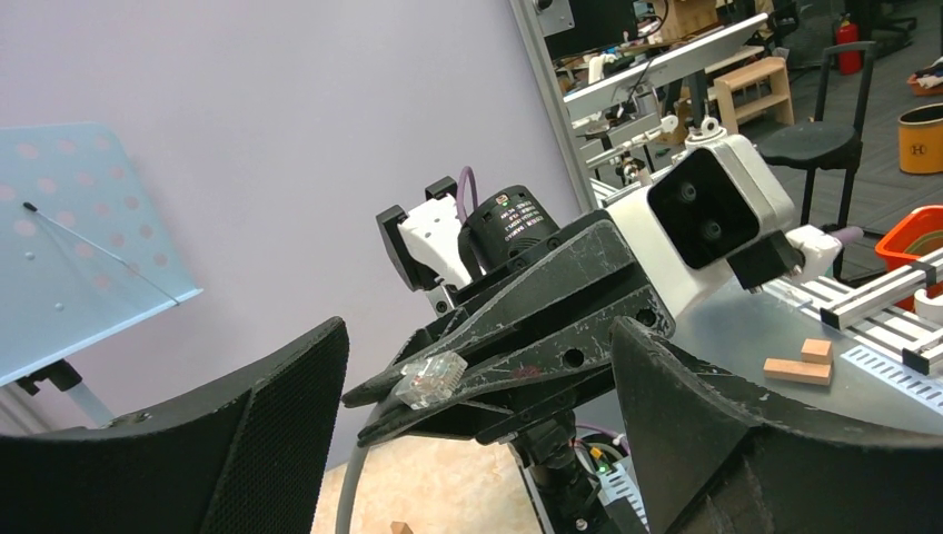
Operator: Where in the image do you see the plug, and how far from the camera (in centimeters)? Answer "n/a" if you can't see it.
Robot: (433, 379), 13.9 centimetres
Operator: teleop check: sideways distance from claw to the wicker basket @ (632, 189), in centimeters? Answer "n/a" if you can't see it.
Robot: n/a
